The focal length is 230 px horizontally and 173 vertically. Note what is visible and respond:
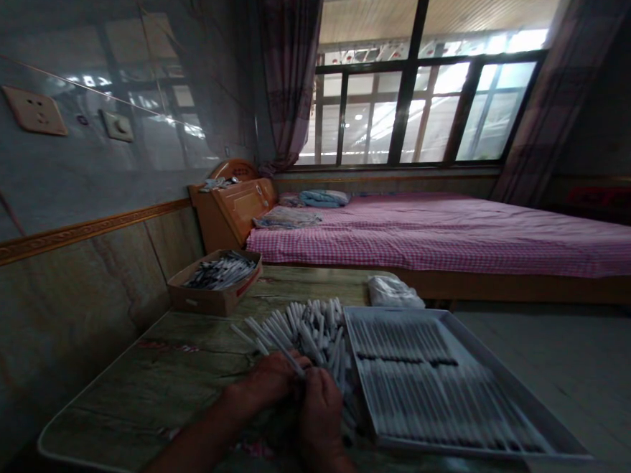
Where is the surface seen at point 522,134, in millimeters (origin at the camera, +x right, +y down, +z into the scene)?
(1960, -1319, 2503)

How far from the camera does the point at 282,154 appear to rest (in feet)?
7.724

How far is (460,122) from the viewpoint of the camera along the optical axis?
8.588ft

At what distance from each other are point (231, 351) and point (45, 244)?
0.490 meters

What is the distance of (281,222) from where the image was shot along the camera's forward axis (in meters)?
1.306

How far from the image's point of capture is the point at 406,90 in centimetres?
222.3

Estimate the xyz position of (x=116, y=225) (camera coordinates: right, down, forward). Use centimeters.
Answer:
(-55.9, -4.1, 55.8)

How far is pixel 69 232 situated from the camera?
0.435 meters

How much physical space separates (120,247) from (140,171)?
331 mm

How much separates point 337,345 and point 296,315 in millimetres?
140

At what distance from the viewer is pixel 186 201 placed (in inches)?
36.62

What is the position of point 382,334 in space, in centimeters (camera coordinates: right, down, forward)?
(14.5, 29.2, 53.9)

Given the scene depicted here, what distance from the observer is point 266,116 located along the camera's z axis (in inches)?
89.79

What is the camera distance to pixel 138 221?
641 millimetres

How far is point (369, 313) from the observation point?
60.8 cm

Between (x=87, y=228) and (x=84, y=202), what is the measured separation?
0.082 meters
